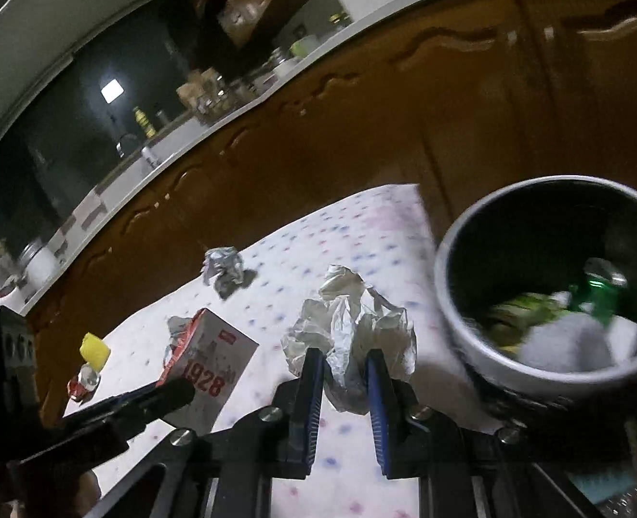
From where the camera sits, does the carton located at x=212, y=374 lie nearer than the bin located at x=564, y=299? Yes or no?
yes
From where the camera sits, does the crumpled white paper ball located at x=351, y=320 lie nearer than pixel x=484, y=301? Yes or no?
yes
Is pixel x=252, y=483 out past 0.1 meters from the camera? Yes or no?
no
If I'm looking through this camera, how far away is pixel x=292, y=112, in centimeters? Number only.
123
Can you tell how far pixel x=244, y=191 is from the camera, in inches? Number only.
60
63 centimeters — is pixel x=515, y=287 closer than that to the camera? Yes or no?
yes
